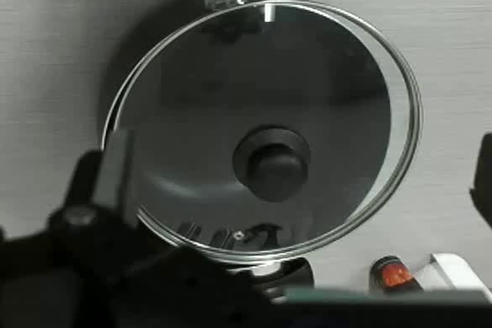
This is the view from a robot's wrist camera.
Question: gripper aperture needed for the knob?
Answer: It's about 5.7 cm across.

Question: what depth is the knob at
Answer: I'd say 46.4 cm.

